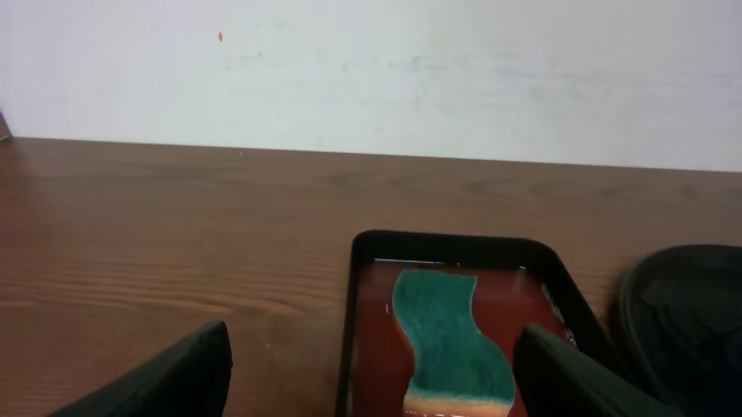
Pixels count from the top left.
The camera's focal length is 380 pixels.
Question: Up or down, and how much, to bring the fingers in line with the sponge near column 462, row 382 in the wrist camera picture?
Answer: 133 millimetres down

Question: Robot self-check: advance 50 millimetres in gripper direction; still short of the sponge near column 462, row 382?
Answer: Yes

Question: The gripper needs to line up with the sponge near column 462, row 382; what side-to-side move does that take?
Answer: 57 millimetres to the right

